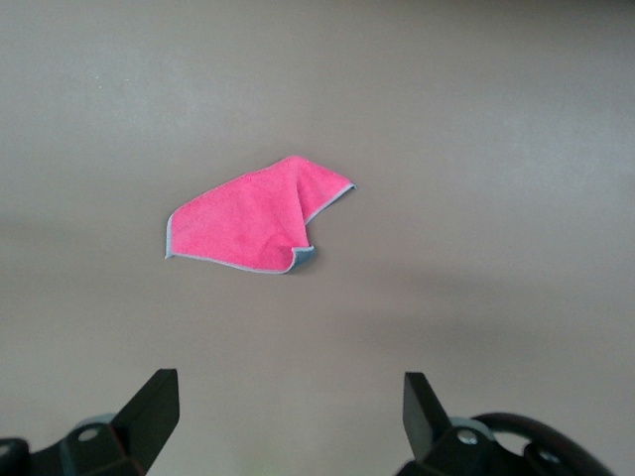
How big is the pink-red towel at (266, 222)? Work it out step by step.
Real span ~ 26.6 cm
Opposite edges: (189, 257), (352, 183)
Apparent span = sqrt((352 - 189)**2 + (257 - 183)**2) = 179 px
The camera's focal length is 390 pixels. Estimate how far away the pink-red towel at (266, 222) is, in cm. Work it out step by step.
Depth = focal length * real span / apparent span = 390 * 26.6 / 179 = 58.0 cm
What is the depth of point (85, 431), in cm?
10.5
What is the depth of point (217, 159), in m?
0.555
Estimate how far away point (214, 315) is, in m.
0.595
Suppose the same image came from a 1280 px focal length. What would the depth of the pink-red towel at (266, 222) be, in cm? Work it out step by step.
Depth = focal length * real span / apparent span = 1280 * 26.6 / 179 = 190.2 cm
